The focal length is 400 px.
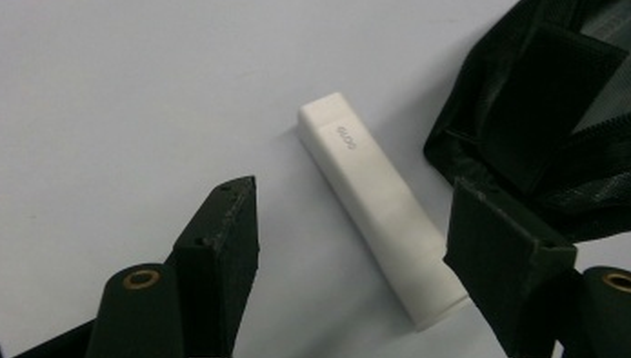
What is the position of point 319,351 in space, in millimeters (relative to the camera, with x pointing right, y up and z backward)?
(1, -58, -132)

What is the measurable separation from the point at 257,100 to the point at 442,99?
8.4 cm

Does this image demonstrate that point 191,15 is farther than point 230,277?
Yes

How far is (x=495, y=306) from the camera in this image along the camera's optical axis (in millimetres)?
78

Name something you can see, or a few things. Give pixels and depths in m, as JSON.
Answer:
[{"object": "black pouch", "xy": [571, 99], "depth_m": 0.091}, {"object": "white block", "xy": [380, 208], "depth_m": 0.133}]

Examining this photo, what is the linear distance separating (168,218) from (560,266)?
12.9 centimetres

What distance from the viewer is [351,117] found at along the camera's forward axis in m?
0.15

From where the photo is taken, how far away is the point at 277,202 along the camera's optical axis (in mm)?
155

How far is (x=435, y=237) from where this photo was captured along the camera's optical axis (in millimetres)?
128

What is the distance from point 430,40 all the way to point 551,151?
0.11 meters

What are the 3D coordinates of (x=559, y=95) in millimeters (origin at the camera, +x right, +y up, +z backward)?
(58, 20, -93)

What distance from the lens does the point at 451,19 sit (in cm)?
20.4

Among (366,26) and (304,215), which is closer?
(304,215)

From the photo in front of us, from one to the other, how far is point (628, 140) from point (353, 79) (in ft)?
0.36

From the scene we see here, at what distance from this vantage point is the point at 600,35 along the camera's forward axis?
0.20m

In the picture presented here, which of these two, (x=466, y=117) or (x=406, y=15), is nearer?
(x=466, y=117)

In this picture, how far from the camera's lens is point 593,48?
0.08 metres

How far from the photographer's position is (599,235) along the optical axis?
0.12 m
